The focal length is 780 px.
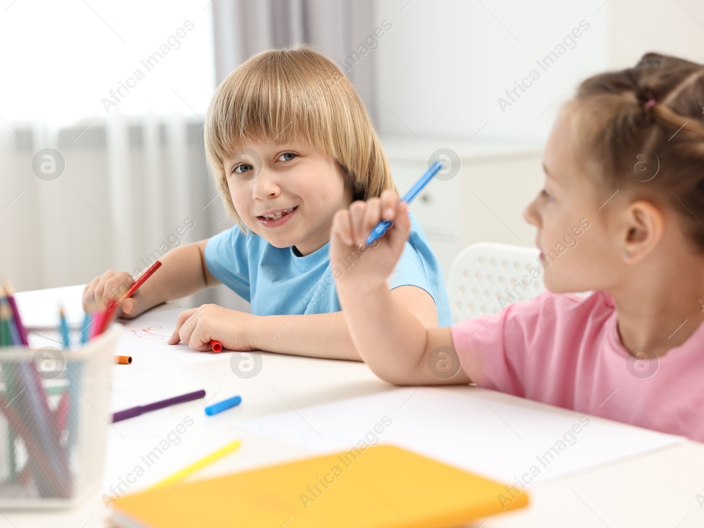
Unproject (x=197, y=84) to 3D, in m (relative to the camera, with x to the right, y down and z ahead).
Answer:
(-0.50, -0.58, 2.52)

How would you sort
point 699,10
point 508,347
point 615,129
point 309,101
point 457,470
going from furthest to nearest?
1. point 699,10
2. point 309,101
3. point 508,347
4. point 615,129
5. point 457,470

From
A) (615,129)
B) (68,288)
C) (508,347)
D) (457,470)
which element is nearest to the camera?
(457,470)

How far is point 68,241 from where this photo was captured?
2.38 m

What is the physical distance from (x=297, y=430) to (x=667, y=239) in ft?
1.23

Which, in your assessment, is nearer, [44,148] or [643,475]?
[643,475]

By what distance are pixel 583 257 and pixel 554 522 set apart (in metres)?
0.31

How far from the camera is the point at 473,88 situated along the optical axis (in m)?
2.54

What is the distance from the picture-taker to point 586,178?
2.37 ft

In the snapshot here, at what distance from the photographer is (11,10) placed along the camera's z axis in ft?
7.14

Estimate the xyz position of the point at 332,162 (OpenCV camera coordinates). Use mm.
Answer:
(-29, -151, 1161)

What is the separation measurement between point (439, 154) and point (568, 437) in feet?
5.67

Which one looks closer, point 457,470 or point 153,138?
point 457,470

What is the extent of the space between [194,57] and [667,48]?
4.64 ft

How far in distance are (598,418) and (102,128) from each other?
2.06 meters

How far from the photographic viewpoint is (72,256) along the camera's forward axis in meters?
2.40

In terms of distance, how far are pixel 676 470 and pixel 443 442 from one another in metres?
0.17

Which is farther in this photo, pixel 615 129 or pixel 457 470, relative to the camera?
pixel 615 129

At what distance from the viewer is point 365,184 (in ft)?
4.08

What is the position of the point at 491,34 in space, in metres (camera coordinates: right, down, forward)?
(0.43, -0.71, 2.43)

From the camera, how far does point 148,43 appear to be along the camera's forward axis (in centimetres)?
239

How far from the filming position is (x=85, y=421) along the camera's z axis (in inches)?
20.2

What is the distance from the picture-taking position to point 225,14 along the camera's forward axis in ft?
8.28
